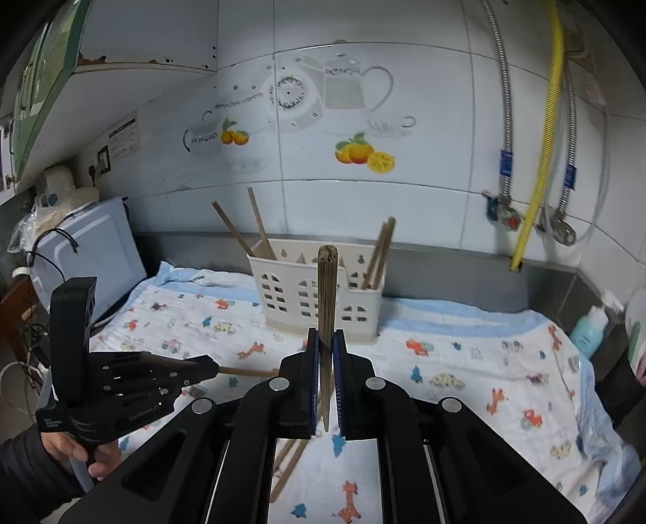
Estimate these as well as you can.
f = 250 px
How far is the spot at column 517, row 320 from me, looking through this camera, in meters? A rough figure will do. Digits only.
0.38
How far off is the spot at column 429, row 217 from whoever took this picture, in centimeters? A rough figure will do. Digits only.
40
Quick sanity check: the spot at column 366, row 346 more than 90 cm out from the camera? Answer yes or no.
no
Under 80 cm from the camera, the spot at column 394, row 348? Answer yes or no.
yes
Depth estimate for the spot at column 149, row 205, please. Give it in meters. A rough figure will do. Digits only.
0.55
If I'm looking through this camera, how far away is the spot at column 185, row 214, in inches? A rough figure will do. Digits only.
21
